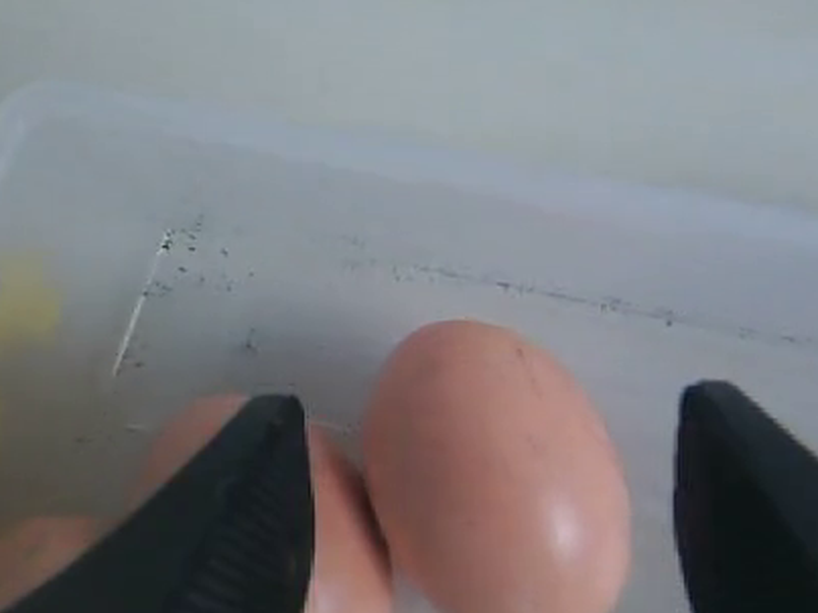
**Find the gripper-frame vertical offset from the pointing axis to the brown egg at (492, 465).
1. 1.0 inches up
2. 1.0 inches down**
2

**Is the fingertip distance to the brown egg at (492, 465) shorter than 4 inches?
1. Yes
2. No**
1

